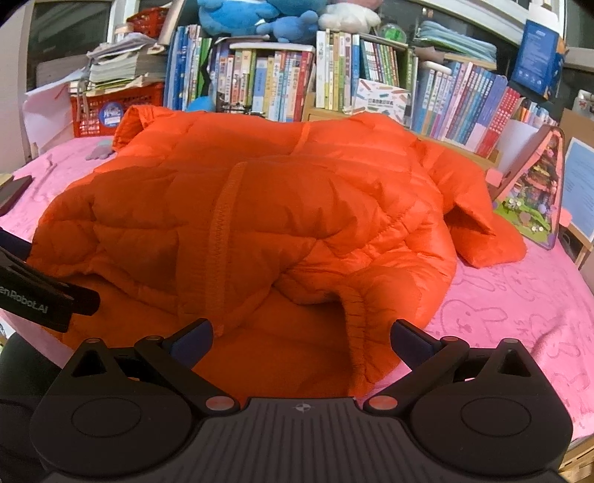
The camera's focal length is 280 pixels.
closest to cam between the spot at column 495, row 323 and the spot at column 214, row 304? The spot at column 214, row 304
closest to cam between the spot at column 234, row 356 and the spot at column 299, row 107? The spot at column 234, row 356
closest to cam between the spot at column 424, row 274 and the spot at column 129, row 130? The spot at column 424, row 274
